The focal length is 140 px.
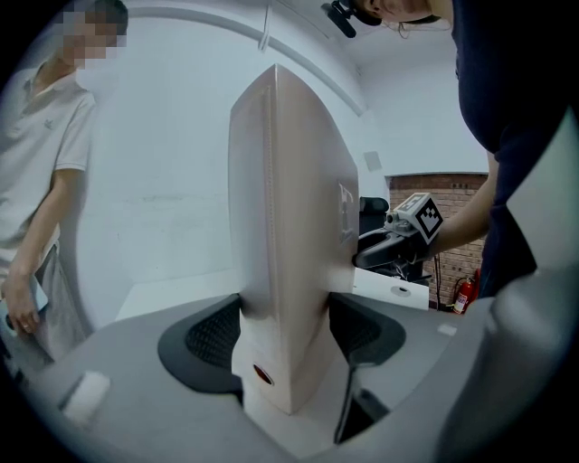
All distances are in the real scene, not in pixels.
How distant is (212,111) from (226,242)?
539mm

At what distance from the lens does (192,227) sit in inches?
16.86

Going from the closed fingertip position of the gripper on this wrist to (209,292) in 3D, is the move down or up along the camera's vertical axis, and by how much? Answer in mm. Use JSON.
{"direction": "down", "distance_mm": 147}

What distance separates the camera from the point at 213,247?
1.580 feet

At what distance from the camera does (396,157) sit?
114.8 cm

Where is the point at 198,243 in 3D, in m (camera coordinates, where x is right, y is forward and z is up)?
(-0.326, 0.447, -0.056)

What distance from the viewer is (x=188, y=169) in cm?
39.6

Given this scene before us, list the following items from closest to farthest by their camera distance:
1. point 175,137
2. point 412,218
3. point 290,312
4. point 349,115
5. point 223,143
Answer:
point 290,312 < point 412,218 < point 175,137 < point 223,143 < point 349,115

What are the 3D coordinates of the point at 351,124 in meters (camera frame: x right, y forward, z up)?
(0.633, 1.085, 1.037)

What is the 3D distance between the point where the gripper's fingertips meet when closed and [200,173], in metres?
0.516

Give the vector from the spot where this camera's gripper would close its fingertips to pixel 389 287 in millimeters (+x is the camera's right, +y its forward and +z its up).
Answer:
(328, 259, -141)

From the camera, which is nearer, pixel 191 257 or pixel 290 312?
pixel 290 312

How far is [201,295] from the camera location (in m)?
0.349

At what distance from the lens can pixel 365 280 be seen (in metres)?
0.424

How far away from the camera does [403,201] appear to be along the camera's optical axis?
1.269 m

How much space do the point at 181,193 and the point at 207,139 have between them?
0.227 m

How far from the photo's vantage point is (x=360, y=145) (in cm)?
120.5

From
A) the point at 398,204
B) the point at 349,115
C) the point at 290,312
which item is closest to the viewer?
the point at 290,312

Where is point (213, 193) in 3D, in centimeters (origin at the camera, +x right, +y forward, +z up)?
(-27.4, 46.4, 13.3)

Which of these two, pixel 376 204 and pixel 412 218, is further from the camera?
pixel 376 204

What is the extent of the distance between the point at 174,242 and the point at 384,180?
1.851m

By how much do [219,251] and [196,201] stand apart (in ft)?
0.686

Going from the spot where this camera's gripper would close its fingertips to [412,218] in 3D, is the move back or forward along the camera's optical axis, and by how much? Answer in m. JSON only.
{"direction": "forward", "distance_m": 0.074}

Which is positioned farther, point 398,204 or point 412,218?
point 398,204

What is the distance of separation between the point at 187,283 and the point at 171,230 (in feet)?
0.634

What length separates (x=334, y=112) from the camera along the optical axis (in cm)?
89.7

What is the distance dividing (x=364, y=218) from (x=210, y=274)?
4.033ft
